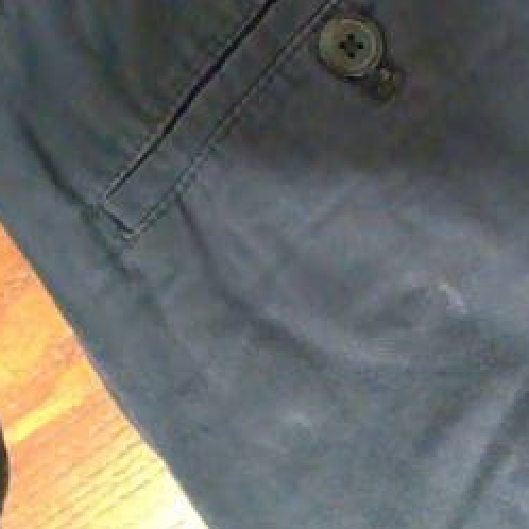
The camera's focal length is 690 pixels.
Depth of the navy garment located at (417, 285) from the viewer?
That's 16.6 cm.
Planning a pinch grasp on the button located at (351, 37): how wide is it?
The button located at (351, 37): about 1.5 cm.
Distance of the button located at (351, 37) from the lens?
Looks like 16.5 cm.
